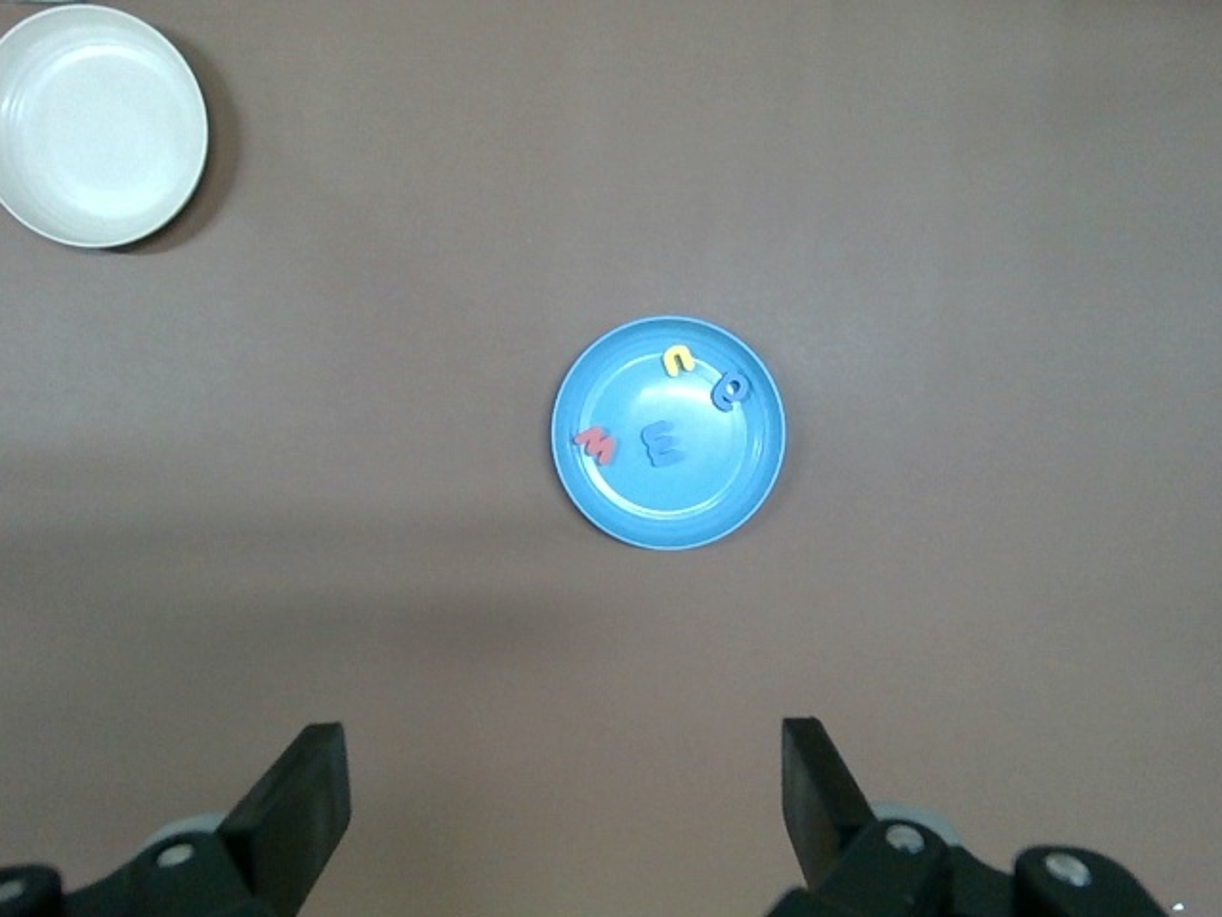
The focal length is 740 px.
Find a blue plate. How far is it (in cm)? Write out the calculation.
Pixel: (669, 512)
Opposite edges: (550, 432), (787, 432)
Size in pixels = 787 - 550 = 237 px
Actual size ≈ 20.1 cm
Distance = focal length × actual size / size in pixels = 740 × 20.1 / 237 = 62.8 cm
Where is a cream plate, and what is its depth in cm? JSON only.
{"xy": [98, 125], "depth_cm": 63.3}
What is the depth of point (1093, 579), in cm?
65.1
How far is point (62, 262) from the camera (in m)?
0.651
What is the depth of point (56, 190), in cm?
63.5
